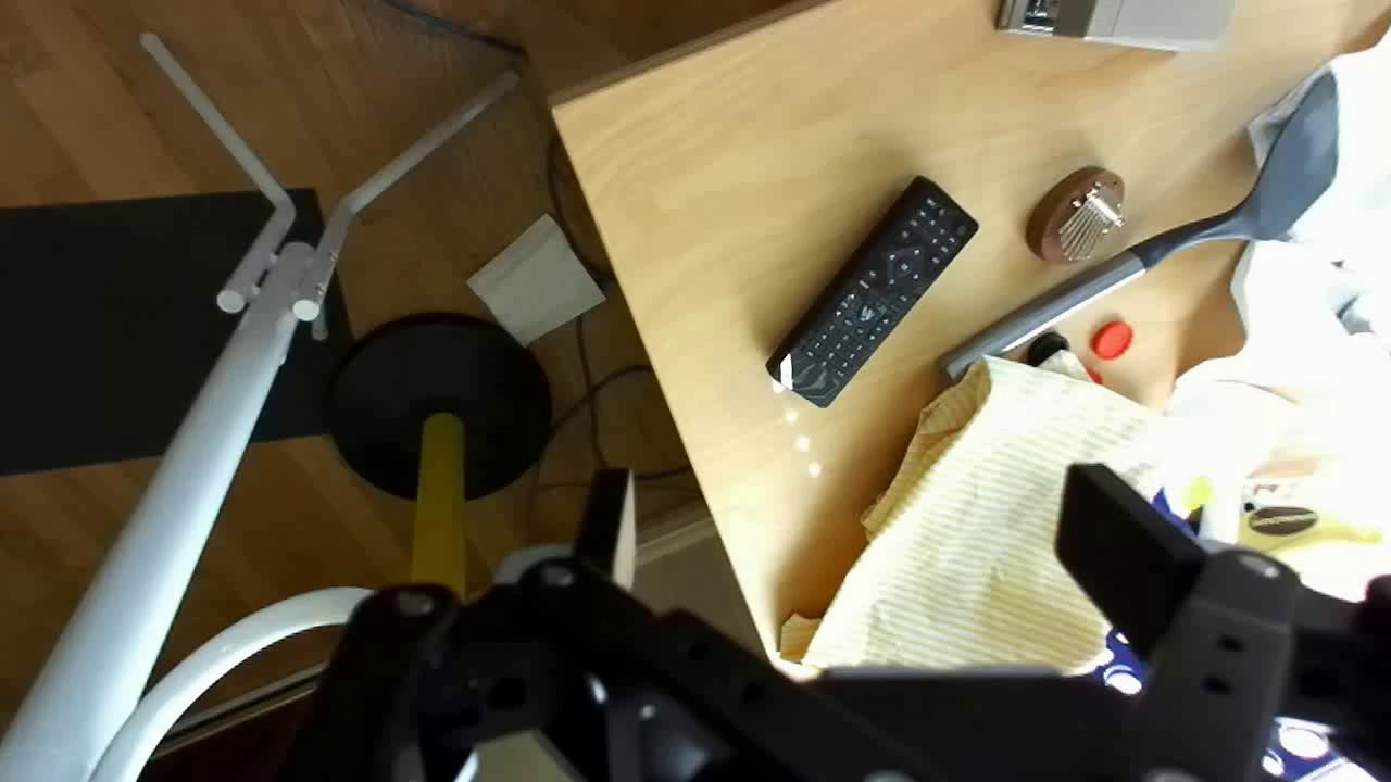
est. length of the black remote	6.3 inches
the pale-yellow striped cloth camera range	27.7 inches
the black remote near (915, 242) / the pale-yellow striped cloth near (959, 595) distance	13.7 inches
